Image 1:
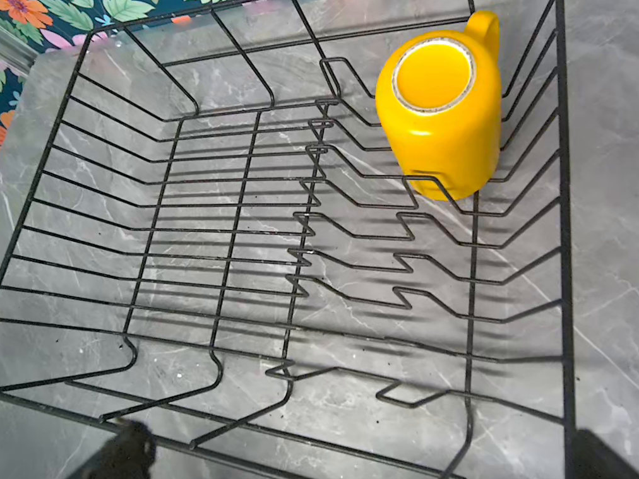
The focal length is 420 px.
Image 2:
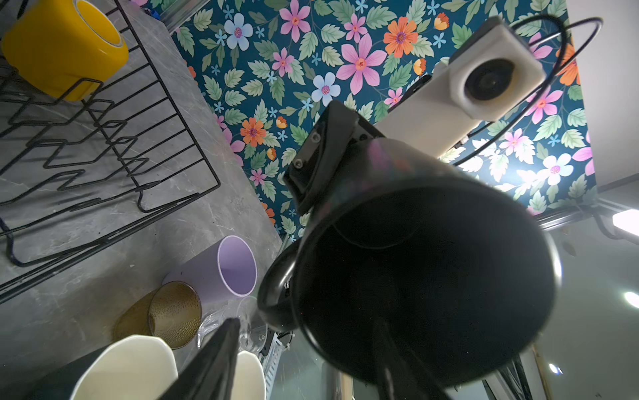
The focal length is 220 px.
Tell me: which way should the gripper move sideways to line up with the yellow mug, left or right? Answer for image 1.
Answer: right
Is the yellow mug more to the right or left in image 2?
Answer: left
